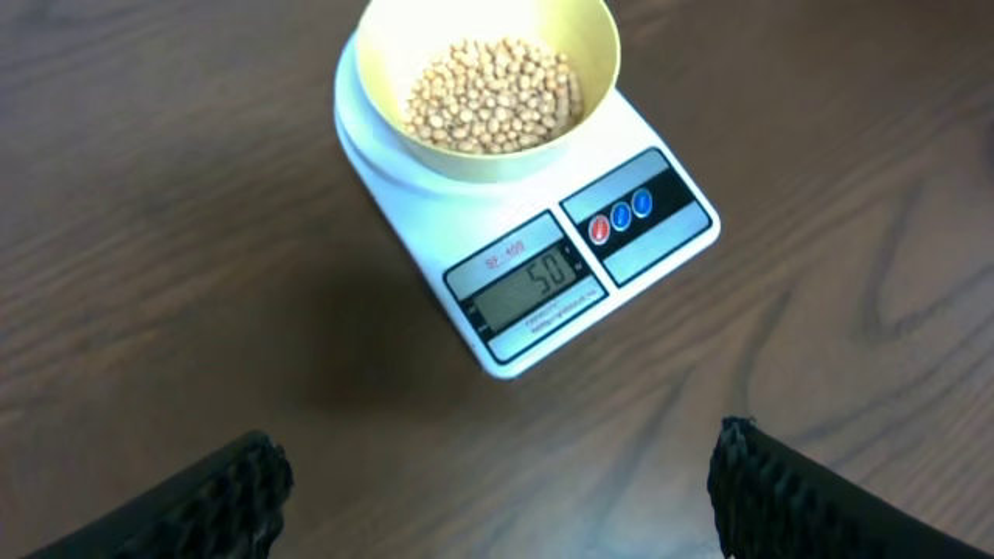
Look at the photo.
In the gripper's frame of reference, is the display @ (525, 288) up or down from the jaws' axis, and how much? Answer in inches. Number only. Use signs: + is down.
1.8
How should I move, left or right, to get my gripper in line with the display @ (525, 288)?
right
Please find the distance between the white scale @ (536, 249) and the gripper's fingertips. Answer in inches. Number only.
6.9
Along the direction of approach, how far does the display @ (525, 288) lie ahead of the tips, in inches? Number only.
6.3
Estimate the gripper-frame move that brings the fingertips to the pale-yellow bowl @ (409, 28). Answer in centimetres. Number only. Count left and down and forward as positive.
[4.7, -7.5, 21.6]
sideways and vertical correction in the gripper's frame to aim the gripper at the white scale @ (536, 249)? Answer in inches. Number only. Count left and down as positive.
[-0.7, 1.1]
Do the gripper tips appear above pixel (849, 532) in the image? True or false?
True.
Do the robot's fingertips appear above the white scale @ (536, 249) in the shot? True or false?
False.
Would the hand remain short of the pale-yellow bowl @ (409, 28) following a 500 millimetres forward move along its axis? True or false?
False.
